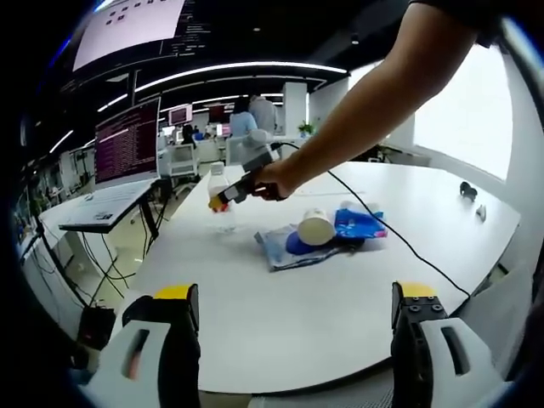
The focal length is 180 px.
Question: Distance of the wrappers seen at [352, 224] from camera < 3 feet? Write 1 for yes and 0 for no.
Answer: 1

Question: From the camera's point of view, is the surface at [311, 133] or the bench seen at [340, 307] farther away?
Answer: surface at [311, 133]

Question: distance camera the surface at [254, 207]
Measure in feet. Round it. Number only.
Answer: 2

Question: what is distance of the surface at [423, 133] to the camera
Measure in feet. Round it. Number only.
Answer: 7

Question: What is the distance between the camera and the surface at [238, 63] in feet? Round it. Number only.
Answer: 10

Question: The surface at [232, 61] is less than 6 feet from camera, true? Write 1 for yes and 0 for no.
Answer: 0

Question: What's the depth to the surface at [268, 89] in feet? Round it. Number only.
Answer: 17

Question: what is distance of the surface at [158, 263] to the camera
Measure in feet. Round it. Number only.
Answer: 1

